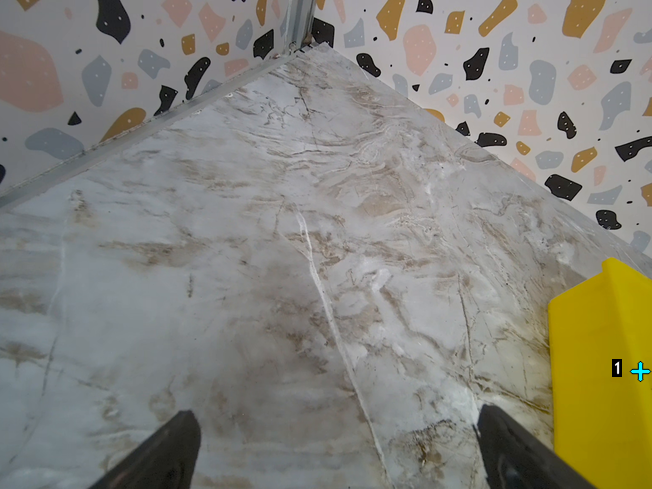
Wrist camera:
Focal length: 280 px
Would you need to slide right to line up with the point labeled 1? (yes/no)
Yes.
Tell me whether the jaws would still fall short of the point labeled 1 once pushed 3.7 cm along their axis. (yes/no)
Yes.
